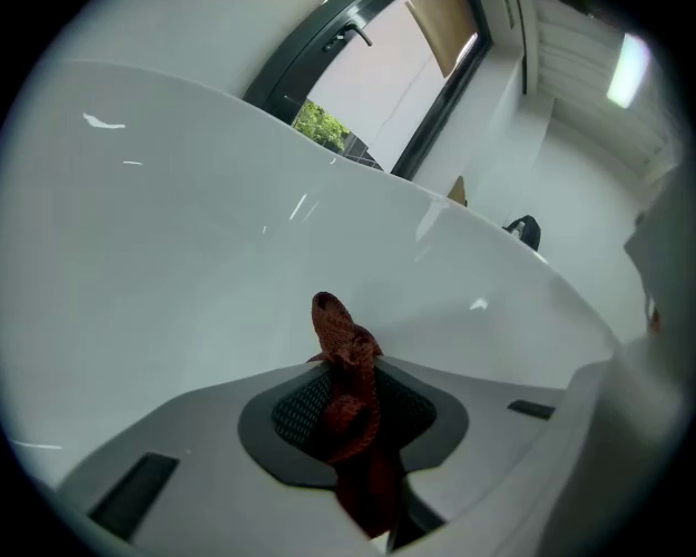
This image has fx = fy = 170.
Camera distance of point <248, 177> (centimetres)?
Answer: 14.1 cm
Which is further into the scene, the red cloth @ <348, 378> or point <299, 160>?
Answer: Point <299, 160>
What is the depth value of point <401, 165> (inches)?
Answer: 35.7 in
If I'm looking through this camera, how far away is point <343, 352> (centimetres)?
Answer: 9.9 cm
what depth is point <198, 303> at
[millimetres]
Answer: 150 mm
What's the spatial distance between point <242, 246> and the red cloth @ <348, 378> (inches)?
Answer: 6.5 in
